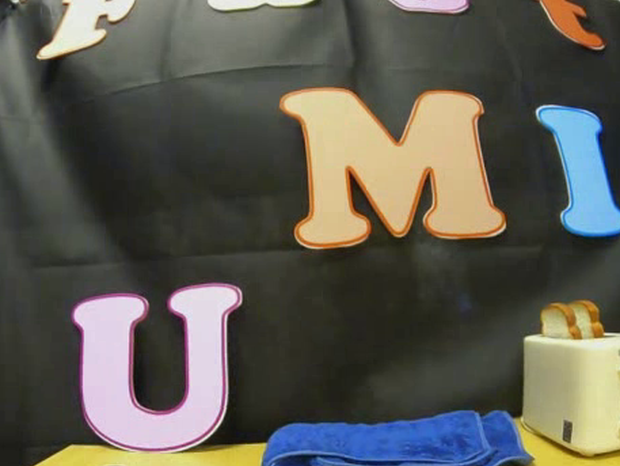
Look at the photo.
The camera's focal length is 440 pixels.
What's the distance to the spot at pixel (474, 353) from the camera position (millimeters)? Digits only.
617
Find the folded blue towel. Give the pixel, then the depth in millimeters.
(398, 447), 456 mm
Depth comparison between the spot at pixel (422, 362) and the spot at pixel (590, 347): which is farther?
spot at pixel (422, 362)
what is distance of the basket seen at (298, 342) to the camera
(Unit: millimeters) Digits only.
no basket in this image
